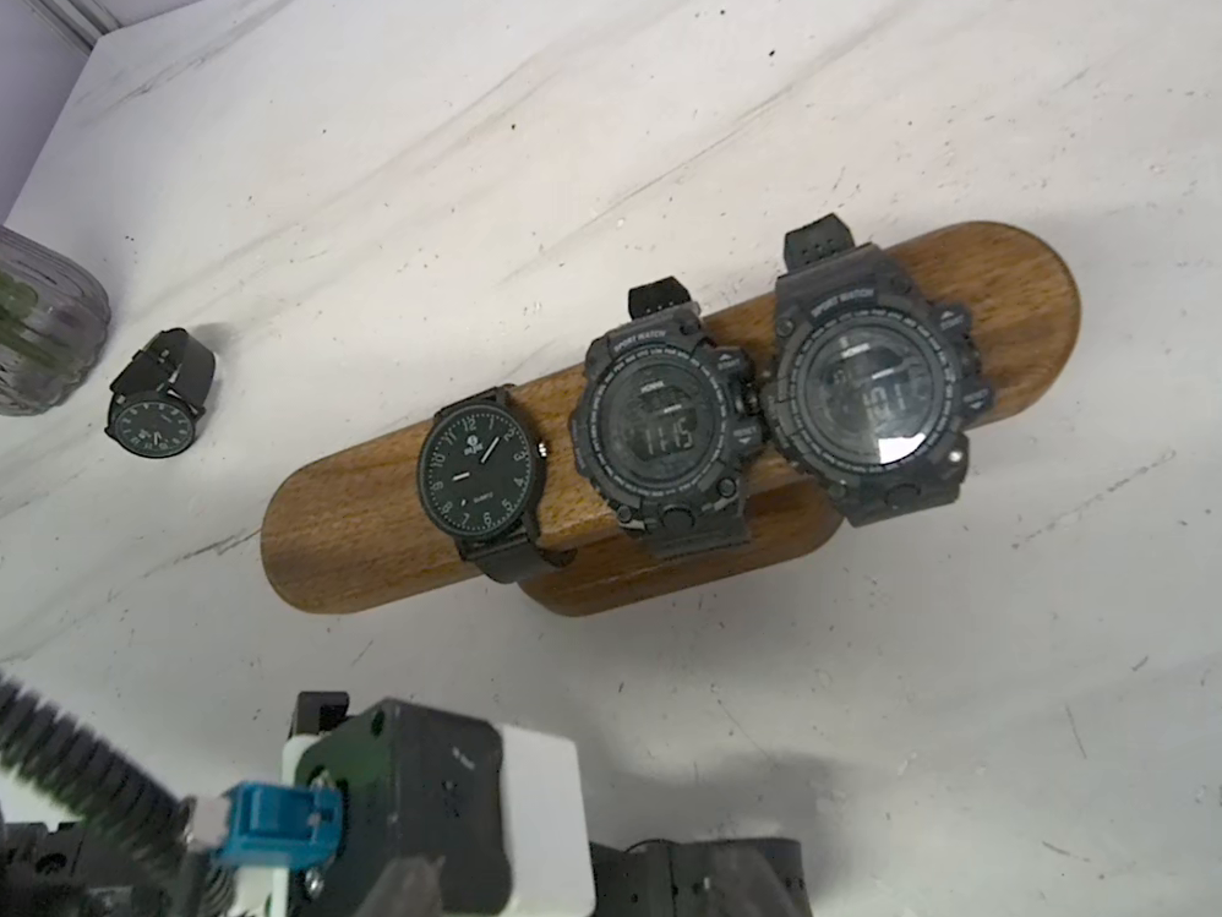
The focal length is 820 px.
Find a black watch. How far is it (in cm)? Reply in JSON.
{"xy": [877, 393], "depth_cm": 20.2}
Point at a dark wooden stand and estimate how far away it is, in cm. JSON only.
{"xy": [354, 551], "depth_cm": 26.8}
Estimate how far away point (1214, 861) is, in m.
0.213
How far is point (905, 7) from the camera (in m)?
0.371
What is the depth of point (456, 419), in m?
0.255
